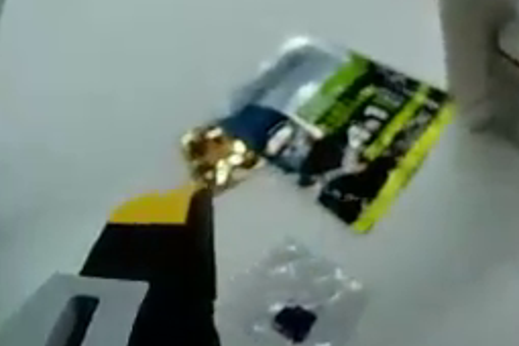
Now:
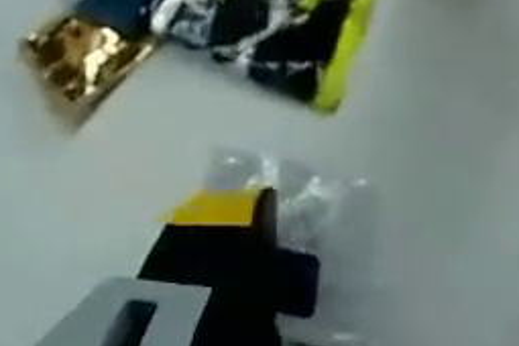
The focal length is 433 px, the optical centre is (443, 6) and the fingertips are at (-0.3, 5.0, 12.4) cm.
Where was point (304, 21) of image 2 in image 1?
[363, 169]
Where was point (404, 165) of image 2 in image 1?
[395, 280]
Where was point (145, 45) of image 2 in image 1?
[261, 159]
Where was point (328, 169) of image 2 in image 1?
[348, 269]
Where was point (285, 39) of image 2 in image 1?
[347, 180]
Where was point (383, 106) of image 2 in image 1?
[398, 239]
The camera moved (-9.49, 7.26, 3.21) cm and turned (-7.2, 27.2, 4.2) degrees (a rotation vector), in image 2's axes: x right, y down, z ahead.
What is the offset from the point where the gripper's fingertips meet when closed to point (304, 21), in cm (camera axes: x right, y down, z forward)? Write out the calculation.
Match in image 1: (363, 169)
Lens distortion: large, but it mostly cancels out here
Without the rotation = (363, 169) rotated by (7.2, -27.2, -4.2) degrees = (133, 152)
Disparity in x = 133 - 304 = -171 px
Pixels from centre = 133 - 443 = -310 px
Depth = (focal length · move right - pixels from centre · move ahead) / disparity = (433 · (-9.49) - (-310) · 3.21) / (-171) = (-4109.17 - (-995.1)) / (-171) = -3114.07 / (-171) = 18.2 cm
Right of the camera ≈ -6.1 cm
Down from the camera ≈ 0.7 cm
From the fingertips = (right, down, depth) - fingertips = (-6.1, 0.7, 18.2) - (-0.3, 5.0, 12.4) = (-5.8, -4.3, 5.8) cm
If I closed now, would that point be between the fingertips? no
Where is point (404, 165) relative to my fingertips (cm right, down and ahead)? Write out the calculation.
Match in image 1: (395, 280)
Lens distortion: large, but it mostly cancels out here
Without the rotation = (395, 280) rotated by (7.2, -27.2, -4.2) degrees = (192, 257)
Disparity in x = 192 - 404 = -212 px
Pixels from centre = 192 - 443 = -251 px
Depth = (focal length · move right - pixels from centre · move ahead) / disparity = (433 · (-9.49) - (-251) · 3.21) / (-212) = (-4109.17 - (-805.71)) / (-212) = -3303.46 / (-212) = 15.6 cm
Right of the camera ≈ -1.5 cm
Down from the camera ≈ 6.1 cm
From the fingertips = (right, down, depth) - fingertips = (-1.5, 6.1, 15.6) - (-0.3, 5.0, 12.4) = (-1.2, 1.1, 3.2) cm
If I closed now, would that point be between the fingertips? no
